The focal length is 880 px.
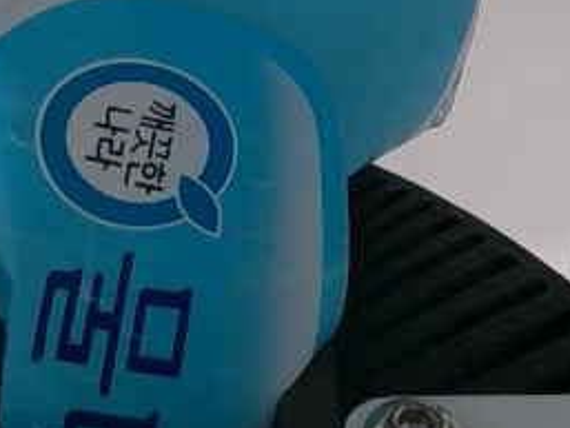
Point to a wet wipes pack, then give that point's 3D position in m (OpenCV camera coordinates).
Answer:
(158, 131), at (-0.012, -0.008, 0.084)

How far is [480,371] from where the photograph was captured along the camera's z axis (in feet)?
0.267

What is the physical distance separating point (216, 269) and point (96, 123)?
0.018m

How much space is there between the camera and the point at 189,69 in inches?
3.37

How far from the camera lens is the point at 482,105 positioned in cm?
20.4

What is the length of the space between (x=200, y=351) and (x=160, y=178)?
0.017m

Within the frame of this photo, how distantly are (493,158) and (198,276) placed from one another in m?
0.138

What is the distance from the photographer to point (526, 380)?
0.264ft

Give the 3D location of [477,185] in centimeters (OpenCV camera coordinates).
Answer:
(4.5, -0.7, 20.8)

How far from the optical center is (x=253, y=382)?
0.081 meters

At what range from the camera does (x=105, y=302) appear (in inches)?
3.22

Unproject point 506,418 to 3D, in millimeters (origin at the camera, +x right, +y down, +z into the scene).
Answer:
(17, 15, 69)

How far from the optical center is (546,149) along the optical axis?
207 mm

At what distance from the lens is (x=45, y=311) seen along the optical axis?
0.268 feet
